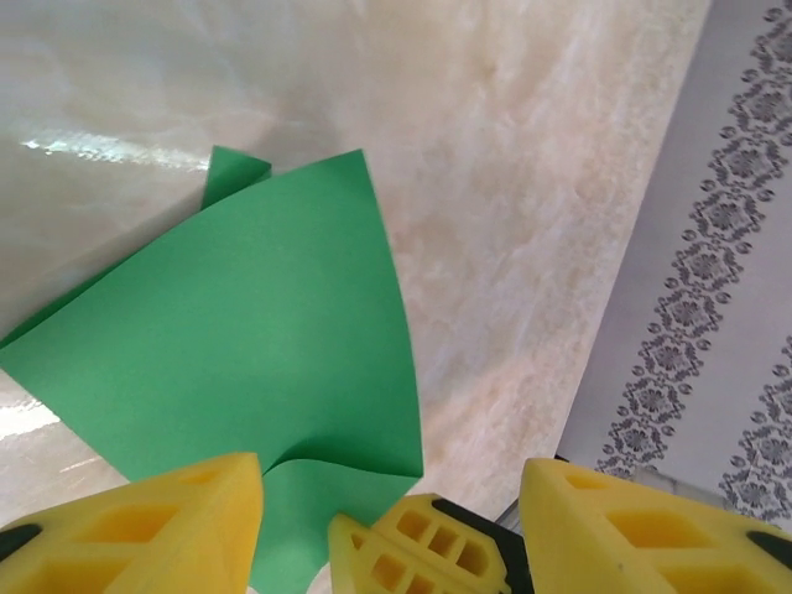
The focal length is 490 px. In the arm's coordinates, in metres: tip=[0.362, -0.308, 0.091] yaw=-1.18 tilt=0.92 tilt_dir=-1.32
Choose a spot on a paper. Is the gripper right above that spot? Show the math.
Paper: at (249, 335)
Spot straight below the gripper: (181, 340)
Offset right in the picture ≈ 0.019 m
Offset up in the picture ≈ -0.009 m
Picture right, in the arm's axes = (cos(yaw), sin(yaw)) = (cos(-1.18), sin(-1.18)) = (0.381, -0.925)
Picture up, in the arm's axes = (-sin(yaw), cos(yaw)) = (0.925, 0.381)
Move = offset right × picture right + offset up × picture up = 0.019 × (0.381, -0.925) + (-0.009) × (0.925, 0.381) = (-0.001, -0.021) m
New position = tip + move = (0.362, -0.308) + (-0.001, -0.021) = (0.361, -0.329) m
Distance to move = √((-0.001)² + (-0.021)²) = 0.021 m
Lined up (within 0.02 m)? 0.021 ≥ 0.02, so no
